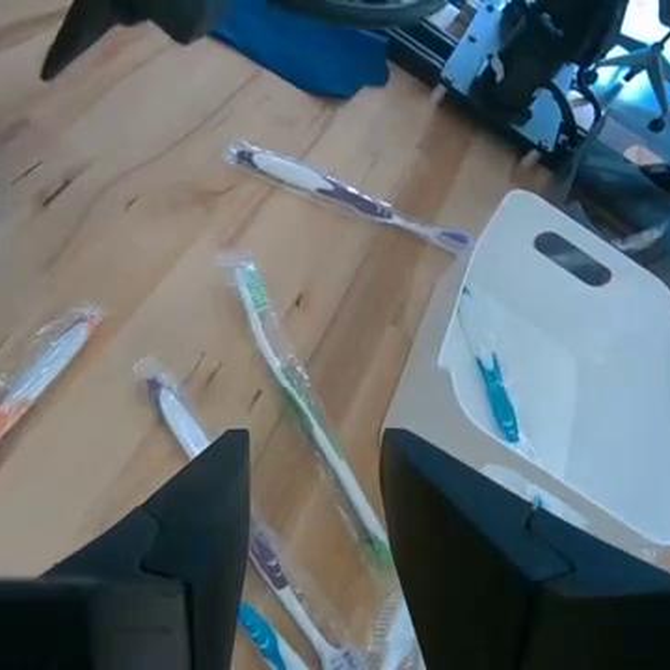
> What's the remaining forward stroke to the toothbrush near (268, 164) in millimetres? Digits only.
344
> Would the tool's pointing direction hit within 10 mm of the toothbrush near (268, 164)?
No
